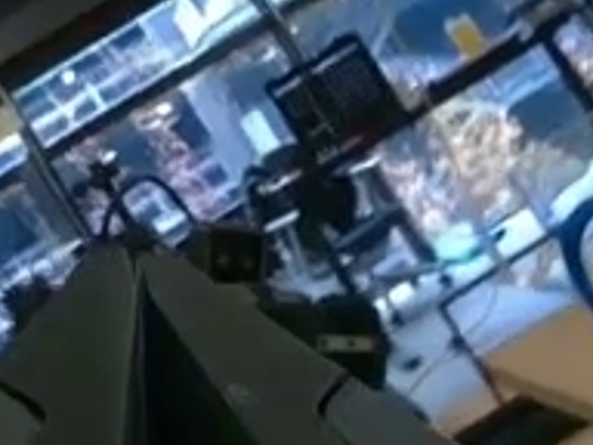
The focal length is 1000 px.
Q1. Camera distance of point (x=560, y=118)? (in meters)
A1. about 4.738m

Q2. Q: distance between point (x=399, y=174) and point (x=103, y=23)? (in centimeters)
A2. about 148.3cm

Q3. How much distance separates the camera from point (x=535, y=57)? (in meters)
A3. about 4.732m

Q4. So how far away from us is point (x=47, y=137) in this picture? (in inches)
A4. about 176.2in

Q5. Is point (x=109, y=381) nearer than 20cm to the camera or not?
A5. yep

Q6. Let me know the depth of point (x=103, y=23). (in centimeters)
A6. about 453.8cm

